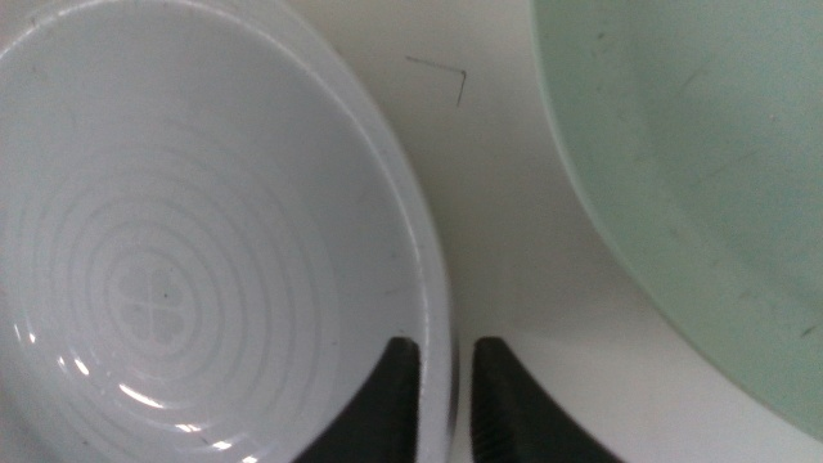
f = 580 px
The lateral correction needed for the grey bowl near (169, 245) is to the left.
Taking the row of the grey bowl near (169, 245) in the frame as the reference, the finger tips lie below it.
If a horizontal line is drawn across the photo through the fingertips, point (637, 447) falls below it.
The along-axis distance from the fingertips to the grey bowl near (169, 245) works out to 4 centimeters.
